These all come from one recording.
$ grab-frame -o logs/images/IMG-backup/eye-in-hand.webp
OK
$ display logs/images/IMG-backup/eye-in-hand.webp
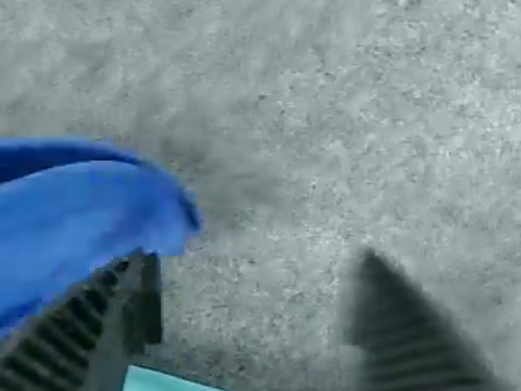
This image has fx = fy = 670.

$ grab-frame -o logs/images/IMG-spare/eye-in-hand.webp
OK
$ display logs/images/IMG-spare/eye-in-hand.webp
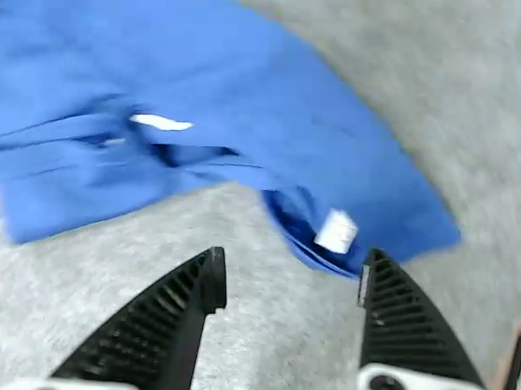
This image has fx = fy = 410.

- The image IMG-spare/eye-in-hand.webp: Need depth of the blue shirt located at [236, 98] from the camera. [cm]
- 26.3 cm.
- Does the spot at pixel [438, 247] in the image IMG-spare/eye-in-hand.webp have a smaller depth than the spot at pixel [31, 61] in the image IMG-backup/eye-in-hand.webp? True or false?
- False.
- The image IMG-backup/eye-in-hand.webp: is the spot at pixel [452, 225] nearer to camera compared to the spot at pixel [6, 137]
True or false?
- False.
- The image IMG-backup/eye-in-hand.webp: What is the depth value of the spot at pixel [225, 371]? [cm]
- 23.0 cm.
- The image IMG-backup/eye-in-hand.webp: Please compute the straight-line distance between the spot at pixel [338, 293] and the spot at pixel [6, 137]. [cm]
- 12.3 cm.
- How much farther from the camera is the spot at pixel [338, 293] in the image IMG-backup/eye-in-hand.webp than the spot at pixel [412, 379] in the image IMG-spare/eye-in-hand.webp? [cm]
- 16.3 cm.
